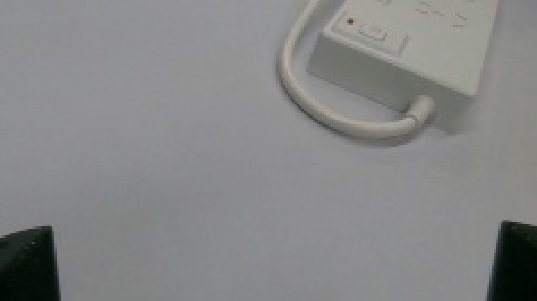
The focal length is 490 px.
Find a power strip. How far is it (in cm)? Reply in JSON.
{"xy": [399, 50], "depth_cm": 25.5}
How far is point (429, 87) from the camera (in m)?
0.246
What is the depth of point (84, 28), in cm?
26.5
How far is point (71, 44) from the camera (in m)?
0.253
